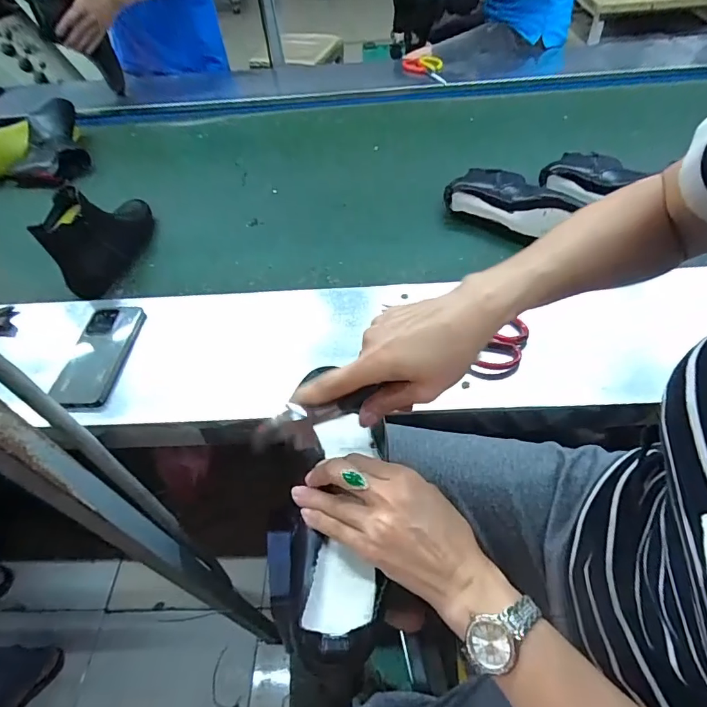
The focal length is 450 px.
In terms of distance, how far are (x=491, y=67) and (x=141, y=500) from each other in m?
1.436

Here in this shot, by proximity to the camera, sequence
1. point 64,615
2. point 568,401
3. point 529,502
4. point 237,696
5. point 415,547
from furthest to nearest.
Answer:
point 64,615, point 237,696, point 568,401, point 529,502, point 415,547

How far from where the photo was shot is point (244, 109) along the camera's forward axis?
46.73 inches

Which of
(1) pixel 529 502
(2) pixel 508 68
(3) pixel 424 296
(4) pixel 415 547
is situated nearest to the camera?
(4) pixel 415 547

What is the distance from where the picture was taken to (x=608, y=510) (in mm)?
396

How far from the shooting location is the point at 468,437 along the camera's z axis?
52.2 cm

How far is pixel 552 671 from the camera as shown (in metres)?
0.255

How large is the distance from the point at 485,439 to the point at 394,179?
2.557ft

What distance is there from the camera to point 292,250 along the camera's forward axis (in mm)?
818

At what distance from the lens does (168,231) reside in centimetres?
90.5

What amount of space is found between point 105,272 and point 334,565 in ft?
2.153

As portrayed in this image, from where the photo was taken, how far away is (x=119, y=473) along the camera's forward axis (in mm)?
476

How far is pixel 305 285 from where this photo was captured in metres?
0.738

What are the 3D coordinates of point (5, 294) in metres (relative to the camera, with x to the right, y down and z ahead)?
(-0.927, -0.157, 1.224)

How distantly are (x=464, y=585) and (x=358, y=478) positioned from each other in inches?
3.79

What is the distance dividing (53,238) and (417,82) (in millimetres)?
956

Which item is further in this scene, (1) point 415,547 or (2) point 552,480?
(2) point 552,480

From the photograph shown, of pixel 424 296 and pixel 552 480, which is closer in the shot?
pixel 552 480

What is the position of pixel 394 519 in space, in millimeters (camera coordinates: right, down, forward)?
(27, 109, 294)

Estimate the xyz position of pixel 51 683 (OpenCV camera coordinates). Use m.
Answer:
(-0.691, 0.757, 1.055)

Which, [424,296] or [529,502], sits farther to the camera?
[424,296]

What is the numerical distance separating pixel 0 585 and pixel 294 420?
4.398 ft

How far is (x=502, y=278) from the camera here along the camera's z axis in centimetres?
30.9
